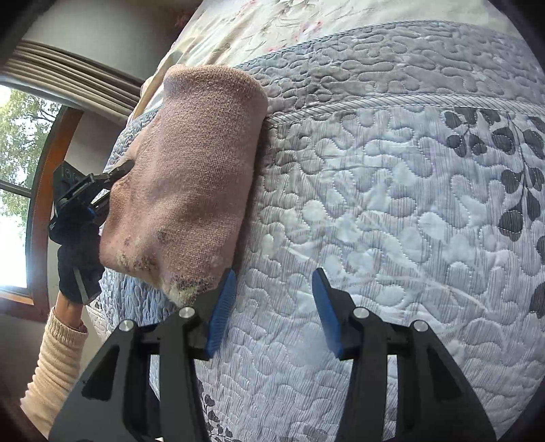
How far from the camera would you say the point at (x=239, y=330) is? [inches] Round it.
7 in
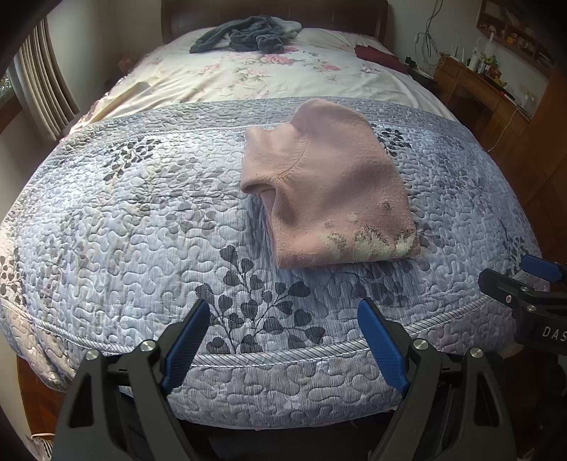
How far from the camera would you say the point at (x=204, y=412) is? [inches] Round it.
8 in
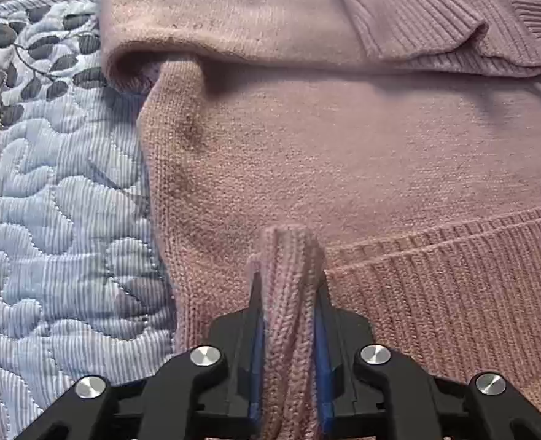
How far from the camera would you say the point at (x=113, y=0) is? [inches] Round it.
8 in
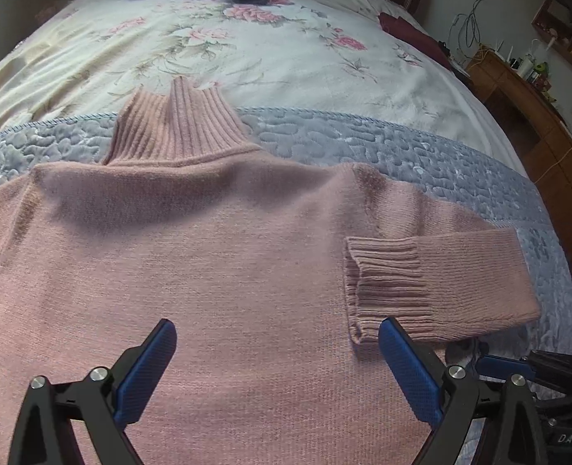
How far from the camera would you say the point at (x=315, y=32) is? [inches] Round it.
18 in
